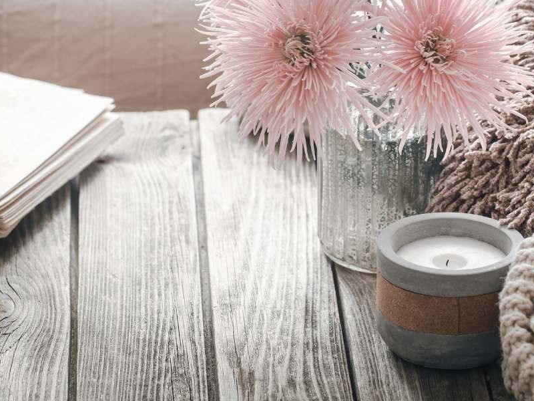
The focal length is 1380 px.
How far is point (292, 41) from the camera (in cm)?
94.1
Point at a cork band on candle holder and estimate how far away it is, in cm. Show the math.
Position in the image: (438, 311)
Edge pixels: (376, 301), (498, 319)
Apparent size = sqrt((498 - 376)^2 + (319 - 301)^2) = 123 px
Real size: about 8.5 cm
Depth = focal length * real size / apparent size = 1380 * 8.5 / 123 = 95.4 cm
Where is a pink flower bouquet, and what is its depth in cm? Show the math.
Position in the image: (358, 30)
Edge pixels: (199, 18), (522, 39)
Apparent size = sqrt((522 - 199)^2 + (39 - 18)^2) = 324 px
Real size: about 22.6 cm
Depth = focal length * real size / apparent size = 1380 * 22.6 / 324 = 96.3 cm
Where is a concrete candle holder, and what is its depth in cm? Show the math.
Position in the image: (442, 291)
Edge pixels: (434, 365), (451, 213)
Apparent size = sqrt((451 - 434)^2 + (365 - 213)^2) = 153 px
Real size: about 10.7 cm
Depth = focal length * real size / apparent size = 1380 * 10.7 / 153 = 96.5 cm
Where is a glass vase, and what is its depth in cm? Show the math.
Position in the image: (370, 190)
Edge pixels: (331, 259), (396, 136)
Apparent size = sqrt((396 - 331)^2 + (259 - 136)^2) = 139 px
Real size: about 10.9 cm
Depth = focal length * real size / apparent size = 1380 * 10.9 / 139 = 108.2 cm
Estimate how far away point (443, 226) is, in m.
1.01
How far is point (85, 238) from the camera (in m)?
1.17
